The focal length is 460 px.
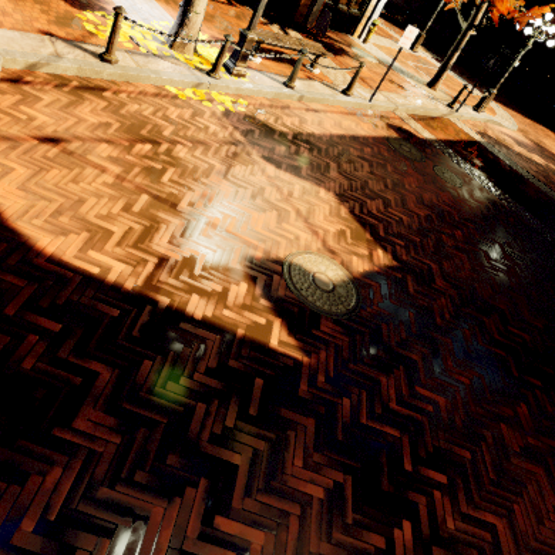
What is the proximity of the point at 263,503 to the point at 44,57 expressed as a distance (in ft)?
20.3

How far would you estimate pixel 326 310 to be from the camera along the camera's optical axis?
519 centimetres

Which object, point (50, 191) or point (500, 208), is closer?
point (50, 191)

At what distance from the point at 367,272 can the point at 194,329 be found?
8.93ft

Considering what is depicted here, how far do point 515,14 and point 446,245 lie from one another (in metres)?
10.2

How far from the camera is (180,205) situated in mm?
5343

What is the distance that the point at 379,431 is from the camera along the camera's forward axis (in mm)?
4406

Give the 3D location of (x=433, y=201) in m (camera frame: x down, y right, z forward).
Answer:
(-1.51, 3.01, 8.68)

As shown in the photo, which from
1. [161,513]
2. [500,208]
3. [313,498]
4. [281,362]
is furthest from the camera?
[500,208]

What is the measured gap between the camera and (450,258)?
7.35 meters

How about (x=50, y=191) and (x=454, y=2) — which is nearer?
(x=50, y=191)

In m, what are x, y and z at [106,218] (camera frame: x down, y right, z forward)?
(-0.64, -1.79, 4.69)

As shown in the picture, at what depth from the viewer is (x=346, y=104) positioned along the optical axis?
10.5 meters

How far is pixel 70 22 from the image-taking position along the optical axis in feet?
23.6

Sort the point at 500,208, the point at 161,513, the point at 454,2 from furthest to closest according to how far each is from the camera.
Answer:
the point at 454,2, the point at 500,208, the point at 161,513

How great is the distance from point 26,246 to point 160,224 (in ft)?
4.48

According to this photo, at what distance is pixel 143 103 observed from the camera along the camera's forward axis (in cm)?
659

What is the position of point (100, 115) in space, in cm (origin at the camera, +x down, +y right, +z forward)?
(-221, -240, 589)

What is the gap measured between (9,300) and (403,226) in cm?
571

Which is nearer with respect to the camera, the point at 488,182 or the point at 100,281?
the point at 100,281

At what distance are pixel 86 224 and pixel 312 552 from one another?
3.41 meters

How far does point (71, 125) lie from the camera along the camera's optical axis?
5487 millimetres

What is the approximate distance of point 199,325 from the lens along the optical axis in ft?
14.2
